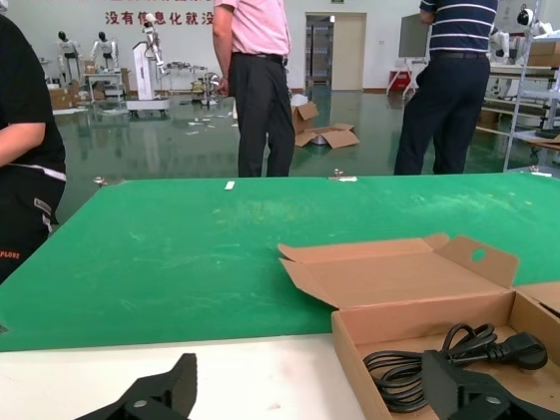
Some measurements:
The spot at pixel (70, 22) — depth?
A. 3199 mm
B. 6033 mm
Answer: B
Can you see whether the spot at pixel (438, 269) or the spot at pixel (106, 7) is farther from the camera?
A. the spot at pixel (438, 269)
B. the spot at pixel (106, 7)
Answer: B
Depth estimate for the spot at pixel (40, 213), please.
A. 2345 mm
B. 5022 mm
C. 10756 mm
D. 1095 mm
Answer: D
